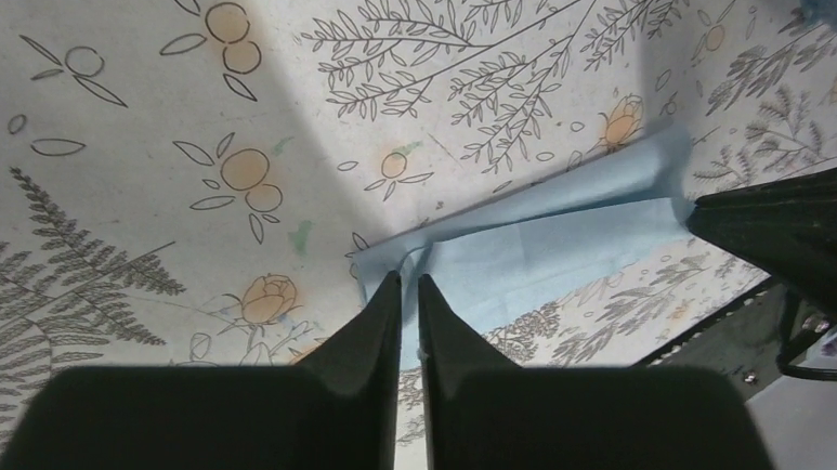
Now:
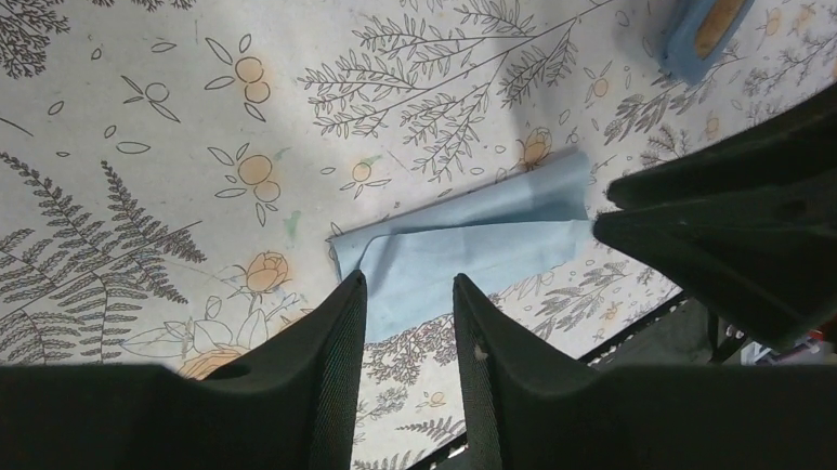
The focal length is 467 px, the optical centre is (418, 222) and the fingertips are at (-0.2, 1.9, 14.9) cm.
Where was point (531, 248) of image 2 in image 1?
[605, 250]
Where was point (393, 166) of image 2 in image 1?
[437, 155]
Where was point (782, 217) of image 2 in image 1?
out of view
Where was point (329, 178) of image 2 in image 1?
[350, 175]
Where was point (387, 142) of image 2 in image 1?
[429, 123]
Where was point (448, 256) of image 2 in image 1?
[501, 263]
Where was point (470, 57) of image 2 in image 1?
out of view
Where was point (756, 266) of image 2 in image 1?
out of view
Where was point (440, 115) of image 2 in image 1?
[503, 83]
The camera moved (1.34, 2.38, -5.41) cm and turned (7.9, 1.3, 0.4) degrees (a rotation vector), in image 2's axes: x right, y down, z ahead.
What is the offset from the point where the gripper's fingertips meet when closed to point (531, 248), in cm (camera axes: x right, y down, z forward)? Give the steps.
Match in image 1: (605, 250)
Lens distortion: small
Without the rotation = (605, 250) rotated by (-7.9, -1.3, -0.4) degrees = (596, 314)
Parallax in y = 314 − 248 = 66 px
Pixels from centre = 314 − 222 = 92 px
Depth = (focal length × move down − pixels from centre × move ahead) ÷ parallax = (467 × 2.38 − 92 × (-5.41)) ÷ 66 = (1111.46 − (-497.72)) ÷ 66 = 1609.18 ÷ 66 = 24.4 cm
Right of the camera = (x − centre x) × depth ÷ focal length = (531 − 418) × 24.4 ÷ 467 = 5.9 cm
Down from the camera = (y − centre y) × depth ÷ focal length = (248 − 222) × 24.4 ÷ 467 = 1.4 cm
From the fingertips = (right, down, depth) − fingertips = (5.9, 1.4, 24.4) − (-0.2, 1.9, 14.9) = (6.1, -0.5, 9.5) cm
Would closing now pinch that exact spot? no
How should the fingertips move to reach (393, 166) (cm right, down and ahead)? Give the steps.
Match in image 1: (437, 155)
Lens distortion: small
Without the rotation = (437, 155) rotated by (-7.9, -1.3, -0.4) degrees = (426, 220)
Parallax in y = 220 − 166 = 54 px
Pixels from centre = 220 − 222 = -2 px
Depth = (focal length × move down − pixels from centre × move ahead) ÷ parallax = (467 × 2.38 − (-2) × (-5.41)) ÷ 54 = (1111.46 − 10.82) ÷ 54 = 1100.64 ÷ 54 = 20.4 cm
Right of the camera = (x − centre x) × depth ÷ focal length = (393 − 418) × 20.4 ÷ 467 = -1.1 cm
Down from the camera = (y − centre y) × depth ÷ focal length = (166 − 222) × 20.4 ÷ 467 = -2.4 cm
From the fingertips = (right, down, depth) − fingertips = (-1.1, -2.4, 20.4) − (-0.2, 1.9, 14.9) = (-0.9, -4.3, 5.5) cm
Would closing now pinch that exact spot? no
